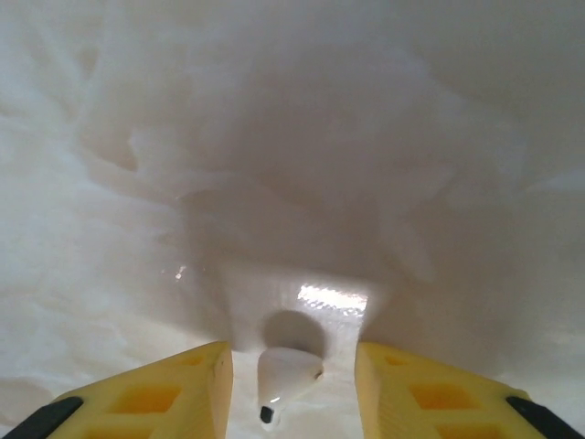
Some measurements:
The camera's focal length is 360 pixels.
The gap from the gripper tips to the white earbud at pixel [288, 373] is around 0.4 cm.
